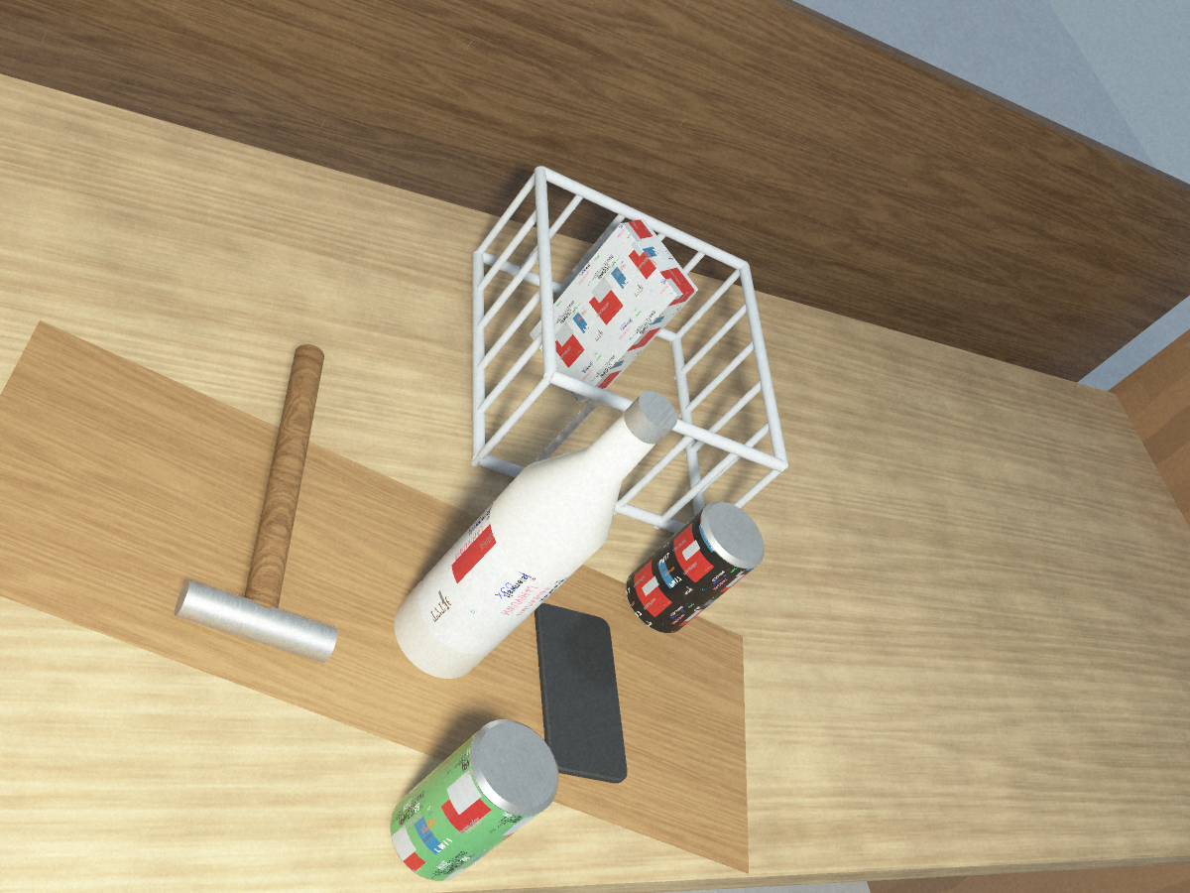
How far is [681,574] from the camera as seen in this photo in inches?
44.44

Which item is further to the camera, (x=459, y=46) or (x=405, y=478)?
(x=459, y=46)

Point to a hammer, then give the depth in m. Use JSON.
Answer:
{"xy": [273, 539], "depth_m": 0.977}

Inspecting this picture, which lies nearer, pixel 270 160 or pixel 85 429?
pixel 85 429

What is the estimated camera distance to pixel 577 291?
1.272 meters

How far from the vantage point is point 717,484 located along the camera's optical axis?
1.354 m

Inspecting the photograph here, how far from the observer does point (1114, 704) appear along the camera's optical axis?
1.528 m

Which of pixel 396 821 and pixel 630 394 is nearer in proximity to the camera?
pixel 396 821

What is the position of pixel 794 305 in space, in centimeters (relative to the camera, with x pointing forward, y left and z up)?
(165.3, -24.7, 17.4)

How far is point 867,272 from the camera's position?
1756mm

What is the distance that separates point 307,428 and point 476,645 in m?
0.225

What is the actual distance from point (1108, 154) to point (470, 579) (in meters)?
1.124

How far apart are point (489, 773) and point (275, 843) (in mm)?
153

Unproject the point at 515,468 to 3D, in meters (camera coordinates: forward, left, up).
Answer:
(1.182, 0.071, -0.020)

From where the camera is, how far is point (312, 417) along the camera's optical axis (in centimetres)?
107.5

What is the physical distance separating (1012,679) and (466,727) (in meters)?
0.703

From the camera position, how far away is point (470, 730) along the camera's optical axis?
1.007 m

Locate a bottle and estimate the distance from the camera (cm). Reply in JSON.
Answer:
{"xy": [525, 546], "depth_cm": 90.8}

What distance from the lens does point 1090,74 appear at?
597.7cm
